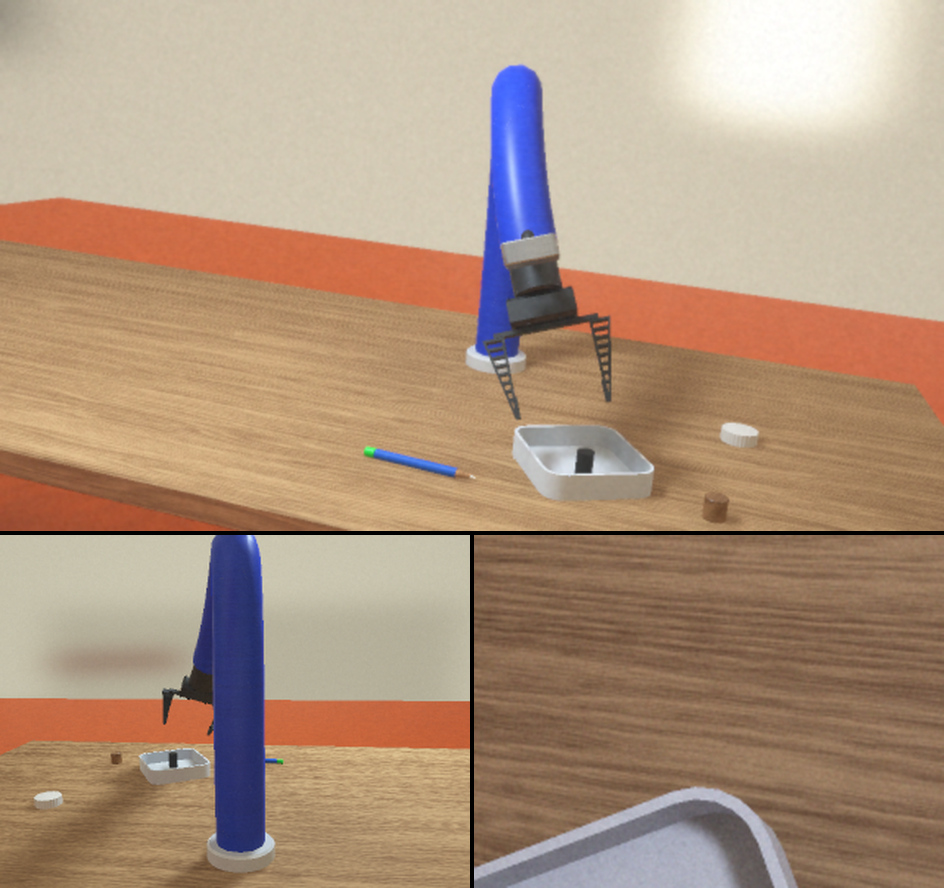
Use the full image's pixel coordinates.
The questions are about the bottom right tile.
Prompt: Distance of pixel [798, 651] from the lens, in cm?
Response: 24.6 centimetres

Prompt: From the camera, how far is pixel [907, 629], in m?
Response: 0.239 metres

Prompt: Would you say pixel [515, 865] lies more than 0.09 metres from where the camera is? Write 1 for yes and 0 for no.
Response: 1

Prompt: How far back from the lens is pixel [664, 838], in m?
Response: 0.235 metres

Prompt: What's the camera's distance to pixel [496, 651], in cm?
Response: 27.3 centimetres

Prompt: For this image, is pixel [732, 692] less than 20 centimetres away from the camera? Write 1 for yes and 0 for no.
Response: 0

